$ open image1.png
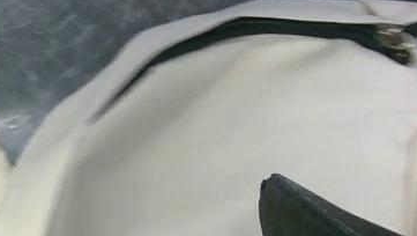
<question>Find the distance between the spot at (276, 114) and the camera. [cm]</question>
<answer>~25.9 centimetres</answer>
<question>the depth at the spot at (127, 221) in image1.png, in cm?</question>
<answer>~24.2 centimetres</answer>
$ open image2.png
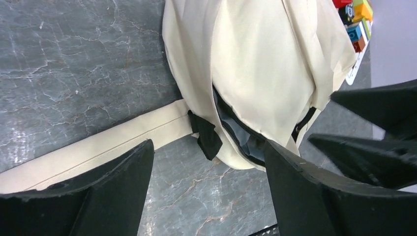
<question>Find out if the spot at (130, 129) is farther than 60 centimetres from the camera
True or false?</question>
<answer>false</answer>
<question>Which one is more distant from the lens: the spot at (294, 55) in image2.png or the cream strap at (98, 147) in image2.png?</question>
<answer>the spot at (294, 55) in image2.png</answer>
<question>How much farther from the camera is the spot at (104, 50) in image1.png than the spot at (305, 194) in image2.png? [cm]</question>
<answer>21.6 centimetres</answer>
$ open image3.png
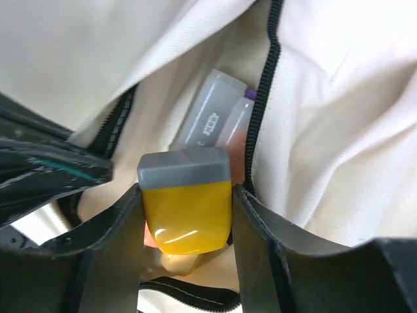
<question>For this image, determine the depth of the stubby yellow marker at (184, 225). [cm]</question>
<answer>~13.5 centimetres</answer>
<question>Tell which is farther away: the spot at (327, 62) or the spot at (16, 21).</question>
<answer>the spot at (16, 21)</answer>
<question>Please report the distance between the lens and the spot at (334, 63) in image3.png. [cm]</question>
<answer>~14.7 centimetres</answer>
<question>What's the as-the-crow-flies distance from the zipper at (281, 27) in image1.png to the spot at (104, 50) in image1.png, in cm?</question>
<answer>~10.6 centimetres</answer>
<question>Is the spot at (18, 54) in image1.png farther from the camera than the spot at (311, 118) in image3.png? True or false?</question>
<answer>true</answer>
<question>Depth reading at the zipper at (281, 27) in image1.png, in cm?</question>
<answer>~26.6 centimetres</answer>
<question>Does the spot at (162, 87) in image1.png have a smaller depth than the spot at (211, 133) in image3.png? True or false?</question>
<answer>false</answer>
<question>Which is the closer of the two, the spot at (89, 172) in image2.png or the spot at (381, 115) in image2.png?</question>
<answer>the spot at (89, 172) in image2.png</answer>
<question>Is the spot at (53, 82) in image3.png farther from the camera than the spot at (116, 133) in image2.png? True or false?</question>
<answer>false</answer>
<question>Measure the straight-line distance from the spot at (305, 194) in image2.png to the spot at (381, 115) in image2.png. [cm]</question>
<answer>~24.7 centimetres</answer>
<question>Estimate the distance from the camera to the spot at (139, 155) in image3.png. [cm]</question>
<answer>~17.2 centimetres</answer>
